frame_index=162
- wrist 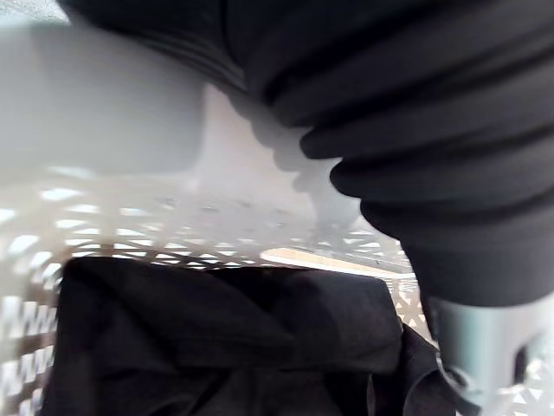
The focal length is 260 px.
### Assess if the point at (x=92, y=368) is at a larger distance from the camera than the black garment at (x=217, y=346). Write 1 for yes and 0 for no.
0

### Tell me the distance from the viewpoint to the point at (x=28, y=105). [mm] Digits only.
62

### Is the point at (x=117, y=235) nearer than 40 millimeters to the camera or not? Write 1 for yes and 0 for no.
0

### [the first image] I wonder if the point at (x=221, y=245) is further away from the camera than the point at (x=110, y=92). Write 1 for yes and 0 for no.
1

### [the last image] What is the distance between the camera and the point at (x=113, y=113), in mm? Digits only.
62

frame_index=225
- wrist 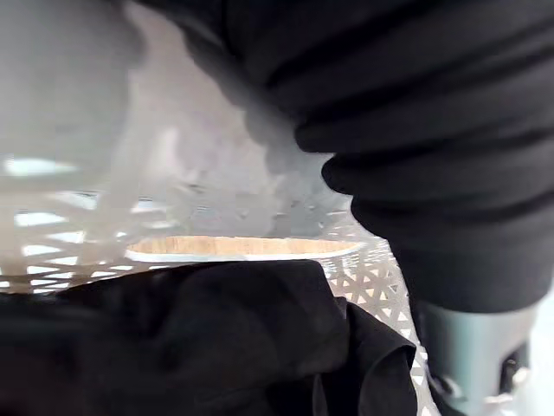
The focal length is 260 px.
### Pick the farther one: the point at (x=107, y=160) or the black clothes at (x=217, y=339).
black clothes at (x=217, y=339)

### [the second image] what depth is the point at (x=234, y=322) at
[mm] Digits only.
133

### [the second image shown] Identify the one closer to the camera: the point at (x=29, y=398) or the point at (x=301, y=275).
point at (x=29, y=398)

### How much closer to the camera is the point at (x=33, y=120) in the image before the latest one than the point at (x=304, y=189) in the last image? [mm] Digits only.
50

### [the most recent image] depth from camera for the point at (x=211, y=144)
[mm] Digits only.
78

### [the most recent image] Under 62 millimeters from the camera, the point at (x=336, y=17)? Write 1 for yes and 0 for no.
1

